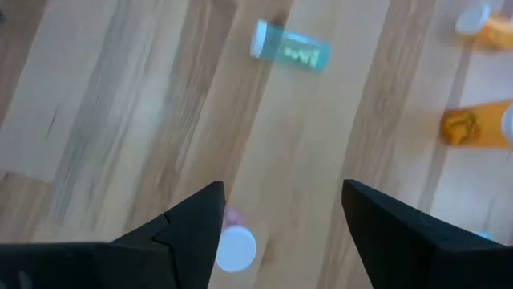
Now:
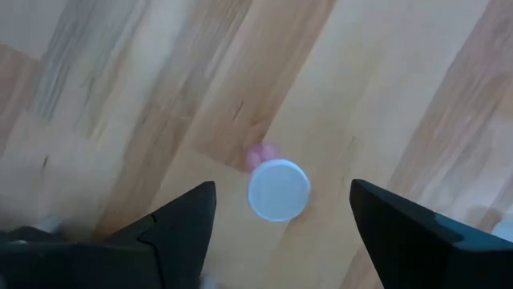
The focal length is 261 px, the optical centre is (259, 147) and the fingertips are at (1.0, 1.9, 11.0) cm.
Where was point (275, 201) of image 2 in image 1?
[233, 258]
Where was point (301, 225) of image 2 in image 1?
[269, 267]
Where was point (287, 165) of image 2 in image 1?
[242, 233]
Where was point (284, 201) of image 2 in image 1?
[239, 256]
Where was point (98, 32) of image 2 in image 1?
[93, 153]
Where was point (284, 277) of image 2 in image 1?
out of view
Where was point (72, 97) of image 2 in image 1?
[78, 203]
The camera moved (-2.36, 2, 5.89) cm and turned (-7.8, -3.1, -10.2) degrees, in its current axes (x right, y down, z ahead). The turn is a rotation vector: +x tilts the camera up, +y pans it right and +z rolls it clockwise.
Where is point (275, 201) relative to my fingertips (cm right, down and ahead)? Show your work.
Same point in image 1: (233, 258)
Lens distortion: small
Without the rotation = (233, 258) rotated by (7.8, 3.1, 10.2) degrees = (233, 213)
Disparity in x = 233 - 275 = -42 px
Pixels from centre = 233 - 259 = -26 px
Depth = (focal length * move right - pixels from centre * move ahead) / disparity = (261 * (-2.36) - (-26) * 5.89) / (-42) = (-615.96 - (-153.14)) / (-42) = -462.82 / (-42) = 11.0 cm
Right of the camera = (x - centre x) * depth / focal length = (275 - 259) * 11.0 / 261 = 0.7 cm
Down from the camera = (y - centre y) * depth / focal length = (201 - 147) * 11.0 / 261 = 2.3 cm
From the fingertips = (right, down, depth) - fingertips = (0.7, 2.3, 11.0) - (1.0, 1.9, 11.0) = (-0.3, 0.4, 0.0) cm
If I closed now, would that point be between the fingertips? yes
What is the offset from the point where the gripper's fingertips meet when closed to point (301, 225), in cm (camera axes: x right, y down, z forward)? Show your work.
Same point in image 1: (269, 267)
Lens distortion: small
Without the rotation = (269, 267) rotated by (7.8, 3.1, 10.2) degrees = (265, 228)
Disparity in x = 265 - 301 = -36 px
Pixels from centre = 265 - 259 = 6 px
Depth = (focal length * move right - pixels from centre * move ahead) / disparity = (261 * (-2.36) - 6 * 5.89) / (-36) = (-615.96 - 35.34) / (-36) = -651.3 / (-36) = 18.1 cm
Right of the camera = (x - centre x) * depth / focal length = (301 - 259) * 18.1 / 261 = 2.9 cm
Down from the camera = (y - centre y) * depth / focal length = (225 - 147) * 18.1 / 261 = 5.4 cm
From the fingertips = (right, down, depth) - fingertips = (2.9, 5.4, 18.1) - (1.0, 1.9, 11.0) = (1.9, 3.5, 7.1) cm
If I closed now, would that point be between the fingertips? no
